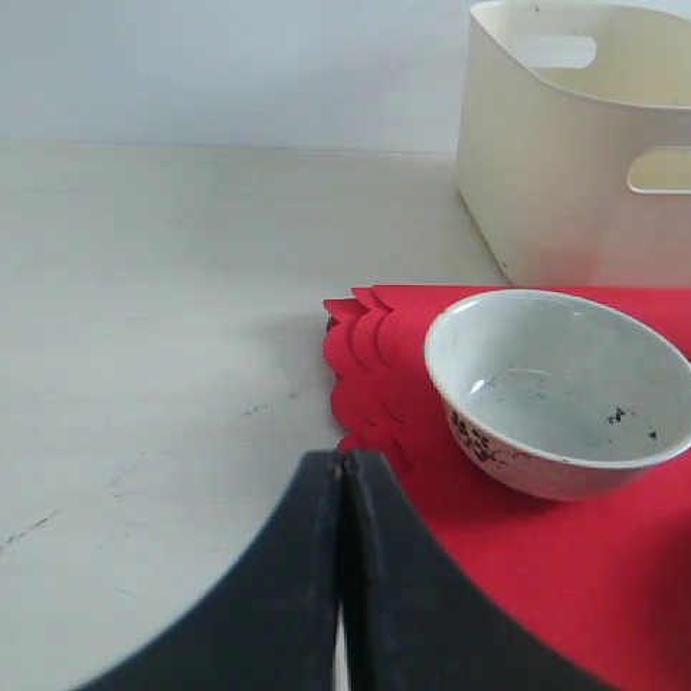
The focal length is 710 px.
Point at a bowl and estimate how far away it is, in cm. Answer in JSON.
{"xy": [566, 395], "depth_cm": 37.1}
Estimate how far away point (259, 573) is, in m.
0.08
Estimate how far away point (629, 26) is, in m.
0.57
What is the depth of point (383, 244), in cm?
53.0
